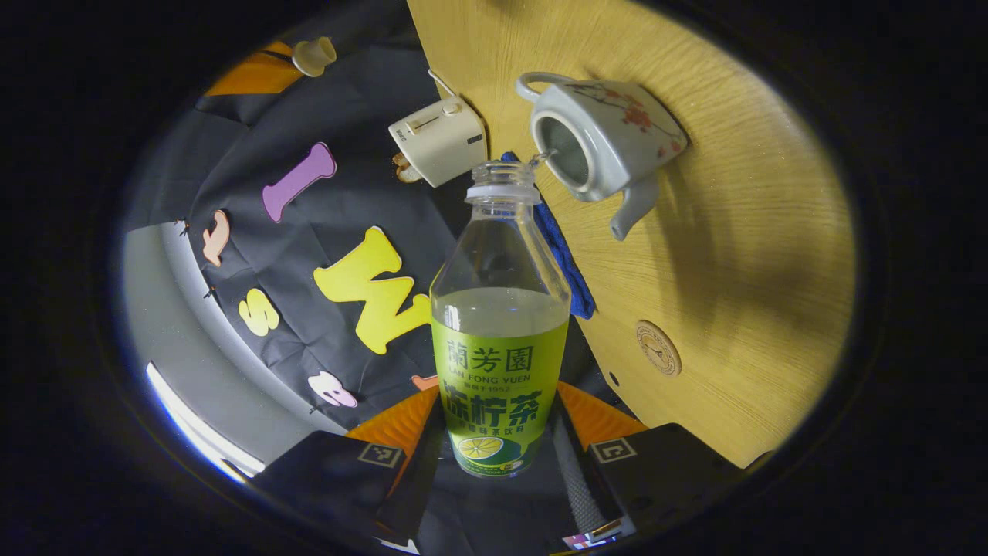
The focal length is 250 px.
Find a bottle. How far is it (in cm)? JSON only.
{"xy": [499, 290], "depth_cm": 8.7}
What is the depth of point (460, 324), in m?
0.09
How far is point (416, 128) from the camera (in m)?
0.30
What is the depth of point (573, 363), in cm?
71.1
